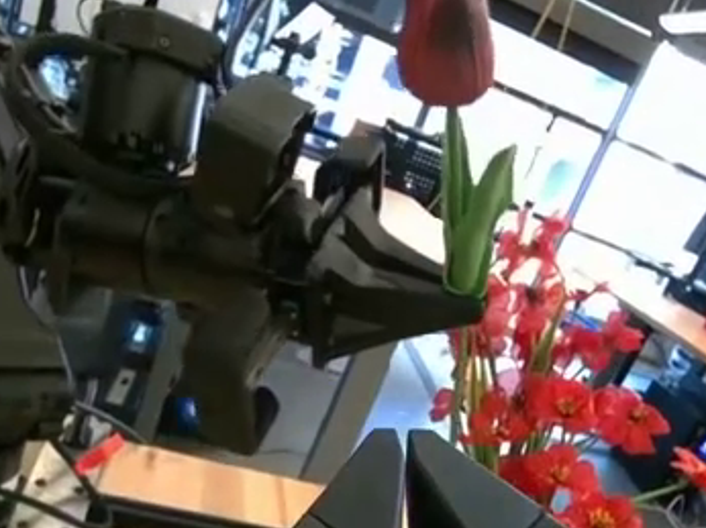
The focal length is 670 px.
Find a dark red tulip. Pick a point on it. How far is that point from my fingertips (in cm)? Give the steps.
Where the fingertips would meet: at (418, 464), depth ≈ 10.9 cm
Dark red tulip: at (445, 39), depth ≈ 20.3 cm
Forward = object depth − fingertip depth = 20.3 − 10.9 = 9.4 cm
Right of the fingertips ≈ 1.8 cm
Down from the fingertips ≈ -11.4 cm
Distance = √(forward² + right² + down²) = √(9.4² + 1.8² + (-11.4)²) = 14.9 cm
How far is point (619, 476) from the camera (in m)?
3.30
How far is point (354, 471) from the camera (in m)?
0.09
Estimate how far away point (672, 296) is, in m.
3.66
